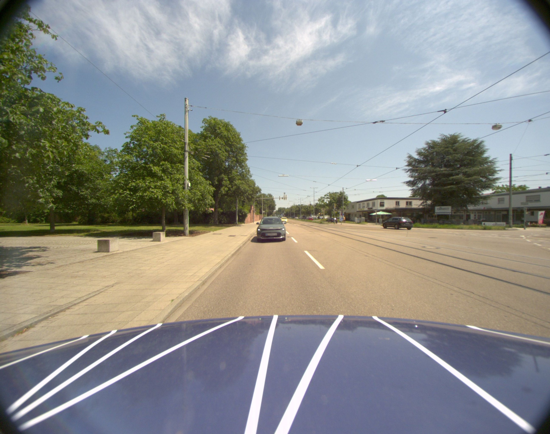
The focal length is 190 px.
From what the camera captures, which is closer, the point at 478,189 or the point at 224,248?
the point at 224,248

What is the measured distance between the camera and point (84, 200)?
14814 mm

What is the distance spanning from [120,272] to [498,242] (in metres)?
19.0

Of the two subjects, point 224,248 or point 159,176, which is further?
point 159,176

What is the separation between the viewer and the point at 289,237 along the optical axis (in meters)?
13.8

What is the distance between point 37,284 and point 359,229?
23641mm

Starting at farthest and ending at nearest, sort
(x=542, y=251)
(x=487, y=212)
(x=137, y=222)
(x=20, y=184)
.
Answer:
1. (x=487, y=212)
2. (x=137, y=222)
3. (x=542, y=251)
4. (x=20, y=184)

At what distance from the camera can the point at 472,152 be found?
37554mm

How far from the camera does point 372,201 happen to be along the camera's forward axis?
56.0 m

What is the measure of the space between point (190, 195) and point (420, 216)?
49.7 meters

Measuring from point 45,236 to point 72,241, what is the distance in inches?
192

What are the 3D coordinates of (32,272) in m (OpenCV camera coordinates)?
(-6.68, 1.45, 5.29)

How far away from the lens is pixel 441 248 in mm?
9949

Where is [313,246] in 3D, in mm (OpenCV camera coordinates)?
(1953, 1419, 10043)

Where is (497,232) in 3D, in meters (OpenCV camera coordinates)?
(22.66, 1.40, 19.73)

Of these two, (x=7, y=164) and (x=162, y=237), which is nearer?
(x=7, y=164)

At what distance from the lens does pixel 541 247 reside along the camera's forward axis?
400 inches

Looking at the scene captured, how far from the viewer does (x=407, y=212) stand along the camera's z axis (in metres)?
52.4

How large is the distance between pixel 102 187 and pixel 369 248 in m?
19.7

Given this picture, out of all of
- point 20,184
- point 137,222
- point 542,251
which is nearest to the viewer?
point 20,184

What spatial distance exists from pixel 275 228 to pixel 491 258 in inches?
377

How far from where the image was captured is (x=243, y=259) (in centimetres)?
769

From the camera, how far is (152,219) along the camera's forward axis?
31116mm
